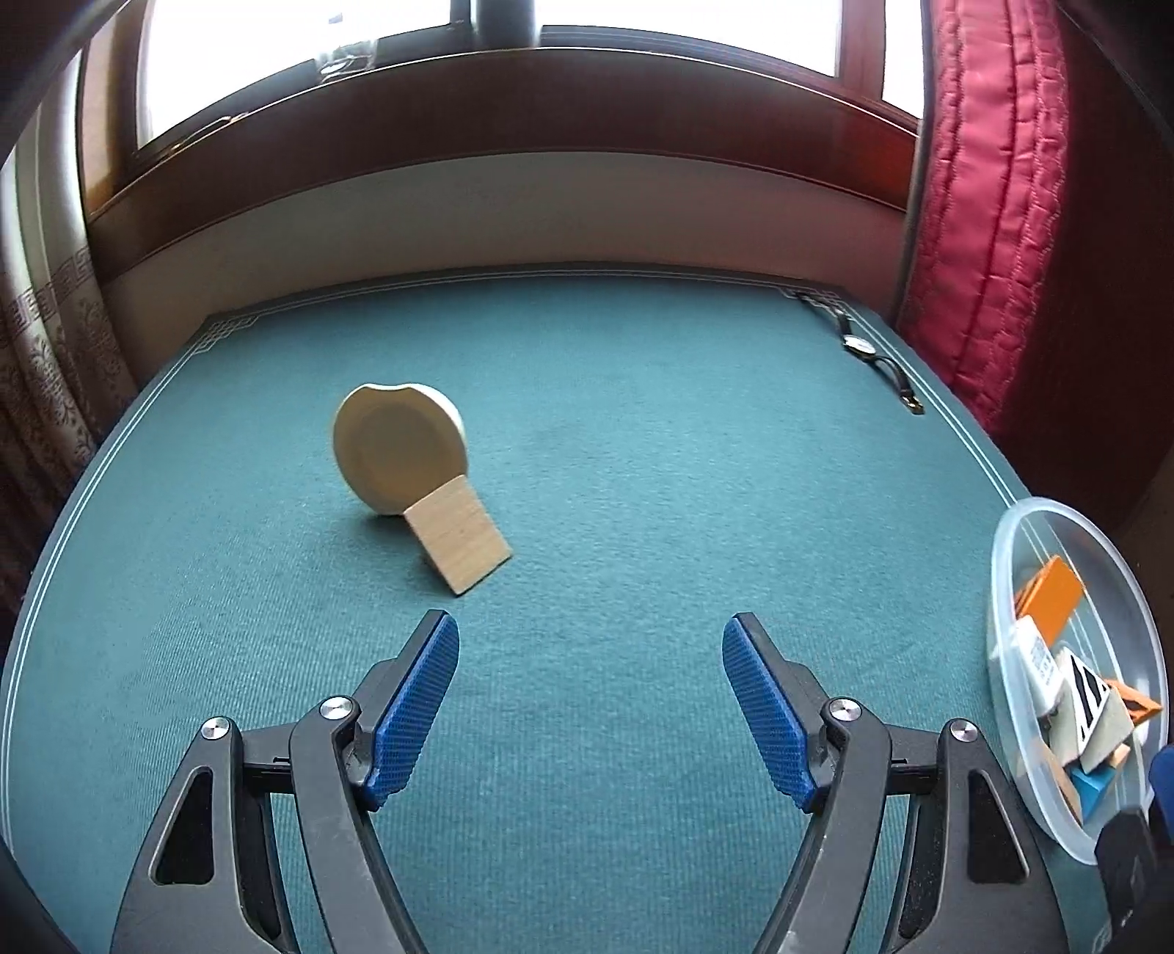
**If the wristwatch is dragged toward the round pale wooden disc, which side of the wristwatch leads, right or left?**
left

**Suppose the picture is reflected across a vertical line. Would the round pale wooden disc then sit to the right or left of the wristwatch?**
right

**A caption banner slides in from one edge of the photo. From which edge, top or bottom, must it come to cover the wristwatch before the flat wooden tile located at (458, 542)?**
top

